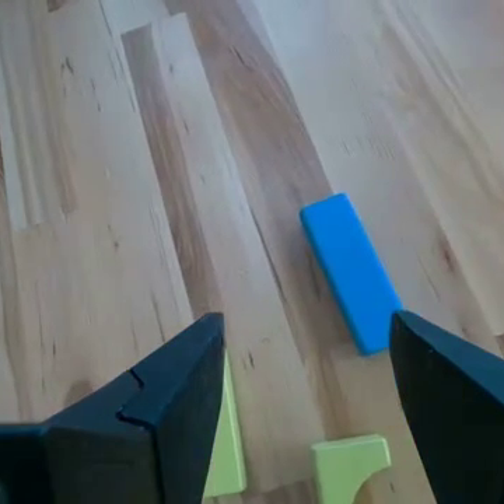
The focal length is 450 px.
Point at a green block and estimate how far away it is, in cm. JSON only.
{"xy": [349, 459], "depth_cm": 19.3}
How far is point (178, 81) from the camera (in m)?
0.270
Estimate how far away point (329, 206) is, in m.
0.218
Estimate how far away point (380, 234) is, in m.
0.228
